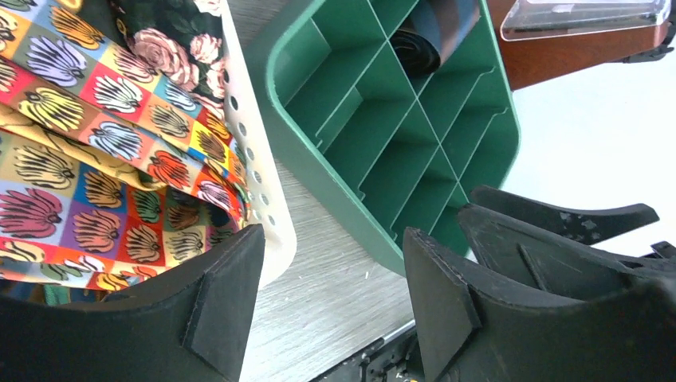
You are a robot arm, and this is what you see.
Along the approach axis only, how far from the fingertips to the green divided tray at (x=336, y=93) in metres? -> 0.136m
From the jaws, how far left or right is the green divided tray in metres? -> 0.003m to the right
